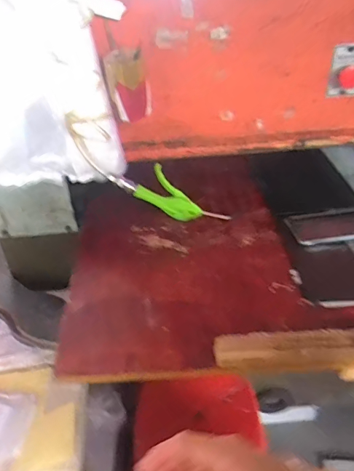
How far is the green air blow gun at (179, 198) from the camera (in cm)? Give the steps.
Endpoints: (154, 163), (229, 220)
Actual size ≈ 17.8 cm
Size in pixels = √((229 − 154)² + (220 − 163)²) = 94 px
Focal length ≈ 410 px
Depth = focal length × actual size / size in pixels = 410 × 17.8 / 94 = 77.6 cm
